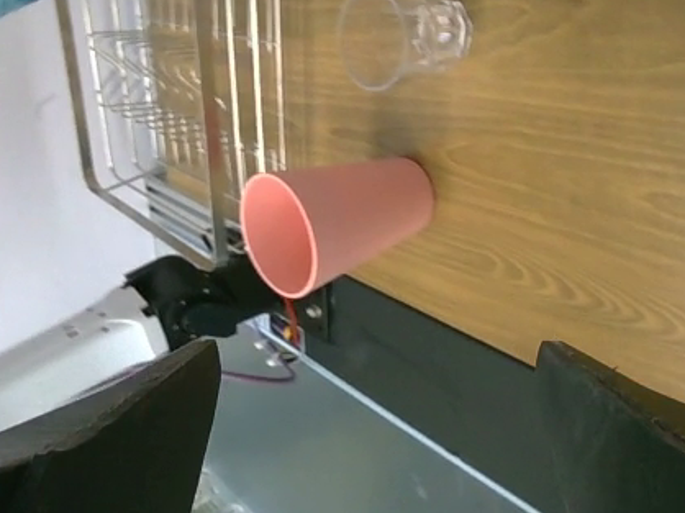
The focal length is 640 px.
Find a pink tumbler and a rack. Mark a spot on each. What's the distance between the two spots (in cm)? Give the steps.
Pink tumbler: pixel (315, 225), depth ≈ 40.5 cm
Rack: pixel (169, 25), depth ≈ 73.0 cm
Difference in the image plane ≈ 30.9 cm
Depth difference = 73.0 - 40.5 = 32.5 cm
Distance = sqrt(difference in the image plane^2 + depth difference^2) = sqrt(30.9^2 + 32.5^2) = 44.8 cm
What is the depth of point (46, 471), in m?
0.068
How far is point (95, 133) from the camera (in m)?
0.758
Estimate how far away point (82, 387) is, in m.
0.555
